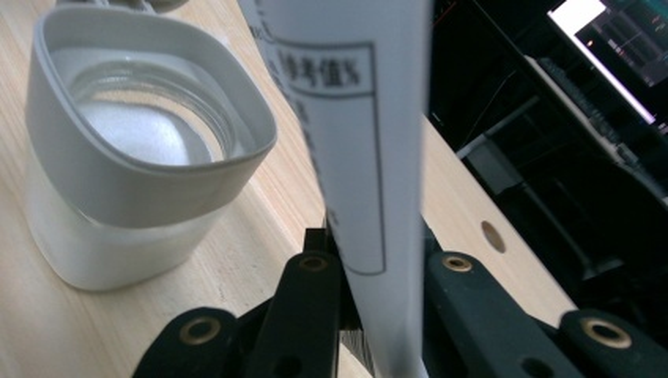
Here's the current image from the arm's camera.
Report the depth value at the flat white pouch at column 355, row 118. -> 0.044 meters
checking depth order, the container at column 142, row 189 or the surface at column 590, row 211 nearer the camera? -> the container at column 142, row 189
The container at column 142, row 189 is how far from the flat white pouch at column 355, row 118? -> 0.088 meters
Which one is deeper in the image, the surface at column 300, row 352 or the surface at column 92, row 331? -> the surface at column 92, row 331
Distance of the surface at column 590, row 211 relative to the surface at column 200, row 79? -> 1.423 meters
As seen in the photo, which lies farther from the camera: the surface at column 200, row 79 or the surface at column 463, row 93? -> the surface at column 463, row 93
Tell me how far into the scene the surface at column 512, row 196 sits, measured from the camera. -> 1.292 meters
